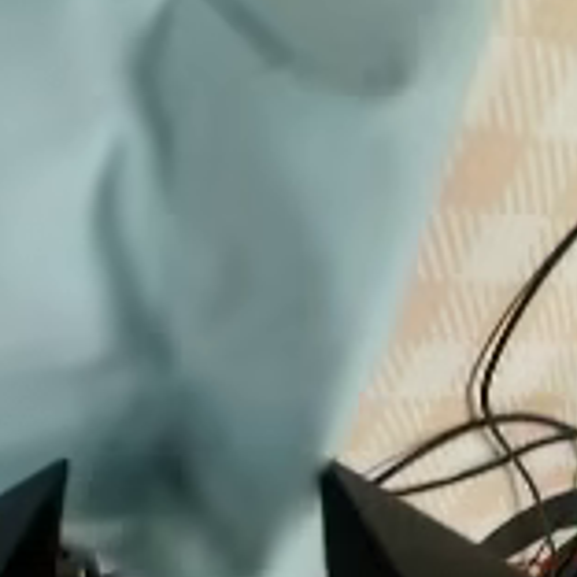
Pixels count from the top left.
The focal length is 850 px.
[request] Of pixel x=49, y=519 and pixel x=523, y=441, which one is farther from the camera?
[reply] pixel x=523, y=441
[request] Of pixel x=512, y=305 and pixel x=556, y=98, which one is farther from the camera?
[reply] pixel x=512, y=305
[request] What distance is pixel x=508, y=257 from the camera at, in centimetres?
[reply] 42.0 centimeters
[request] From this vantage point, how far off is pixel x=560, y=123, in centimetres?
[reply] 38.6 centimeters
[request] Give me the depth of pixel x=552, y=94. Report lengths in centimetres.
[reply] 37.4 centimeters
[request] distance pixel x=49, y=519 and pixel x=512, y=305
Report lengths in centimetres.
[reply] 31.8 centimeters
[request] What distance is there between pixel x=523, y=441 and pixel x=552, y=94, in centimetres?
[reply] 22.8 centimeters
